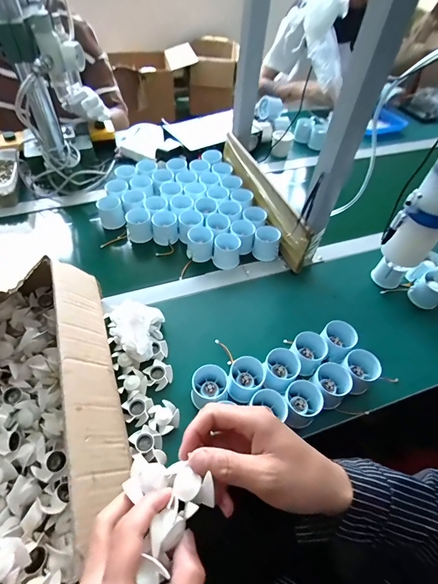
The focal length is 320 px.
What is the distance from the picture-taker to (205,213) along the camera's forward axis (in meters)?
0.71

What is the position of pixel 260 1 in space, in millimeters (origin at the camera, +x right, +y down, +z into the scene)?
(75, -535, 603)

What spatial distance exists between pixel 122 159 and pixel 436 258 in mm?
806

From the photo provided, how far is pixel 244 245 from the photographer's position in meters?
0.69

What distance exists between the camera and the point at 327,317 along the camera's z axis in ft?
2.15

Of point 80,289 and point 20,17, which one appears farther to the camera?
point 20,17

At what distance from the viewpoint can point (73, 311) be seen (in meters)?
0.45

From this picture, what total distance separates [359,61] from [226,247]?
1.166 feet

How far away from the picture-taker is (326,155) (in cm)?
51.8

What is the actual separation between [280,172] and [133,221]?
53.3 centimetres

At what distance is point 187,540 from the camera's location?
24.1 cm

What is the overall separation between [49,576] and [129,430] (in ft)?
0.56

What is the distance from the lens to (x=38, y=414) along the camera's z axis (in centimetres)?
42.1

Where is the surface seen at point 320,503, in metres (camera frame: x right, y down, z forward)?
(0.083, 0.173, 0.261)

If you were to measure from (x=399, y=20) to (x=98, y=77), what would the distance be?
104.4 centimetres

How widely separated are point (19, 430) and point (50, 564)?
0.16 m

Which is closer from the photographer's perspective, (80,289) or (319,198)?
(80,289)

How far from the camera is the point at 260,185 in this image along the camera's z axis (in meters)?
0.71

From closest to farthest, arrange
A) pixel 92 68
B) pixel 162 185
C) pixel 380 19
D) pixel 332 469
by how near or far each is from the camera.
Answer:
pixel 332 469
pixel 380 19
pixel 162 185
pixel 92 68

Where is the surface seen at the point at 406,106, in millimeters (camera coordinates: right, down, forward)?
(728, -723, 1283)

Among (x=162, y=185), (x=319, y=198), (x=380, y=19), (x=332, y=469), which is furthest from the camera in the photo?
(x=162, y=185)

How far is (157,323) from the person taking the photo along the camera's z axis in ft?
1.79

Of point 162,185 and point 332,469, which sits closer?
point 332,469
